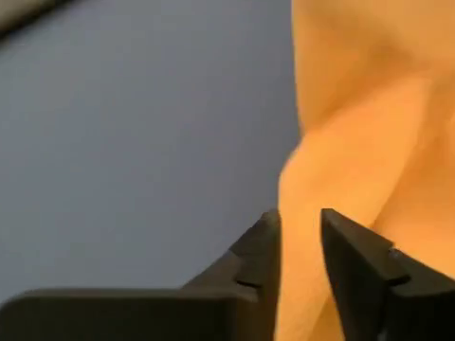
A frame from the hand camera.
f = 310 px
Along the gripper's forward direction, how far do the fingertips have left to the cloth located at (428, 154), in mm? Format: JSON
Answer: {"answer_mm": 97}
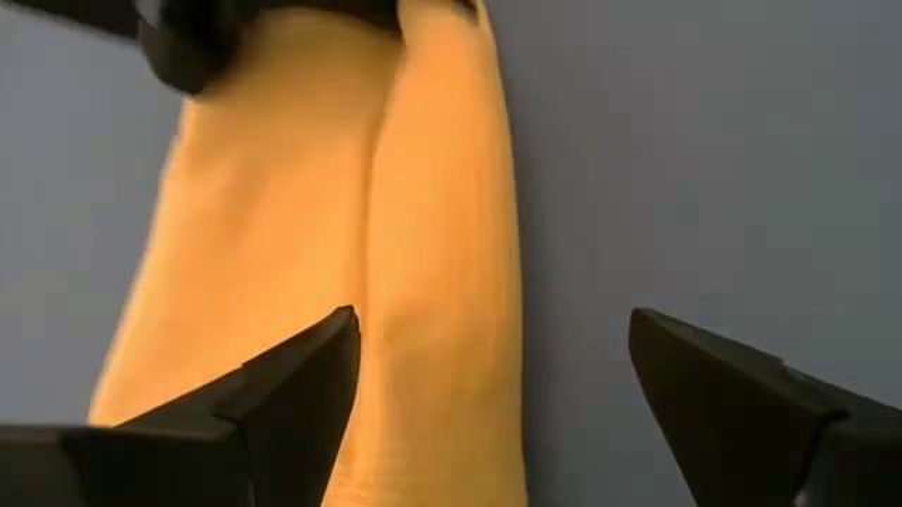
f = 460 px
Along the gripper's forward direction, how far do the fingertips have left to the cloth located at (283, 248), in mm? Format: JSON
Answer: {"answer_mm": 71}
